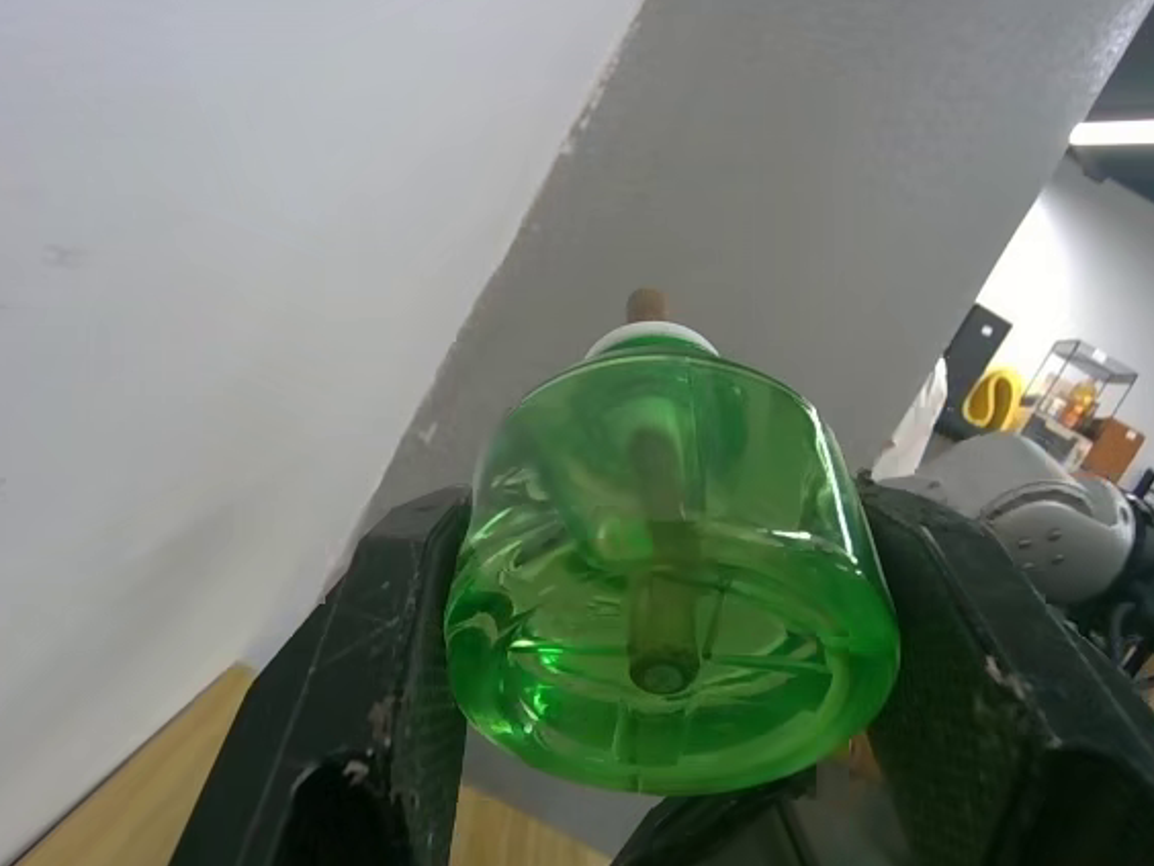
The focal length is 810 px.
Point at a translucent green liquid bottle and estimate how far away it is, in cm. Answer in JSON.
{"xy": [672, 625], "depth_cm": 7.5}
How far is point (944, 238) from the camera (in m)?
0.639
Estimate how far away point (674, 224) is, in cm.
61.9
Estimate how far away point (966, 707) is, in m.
0.065
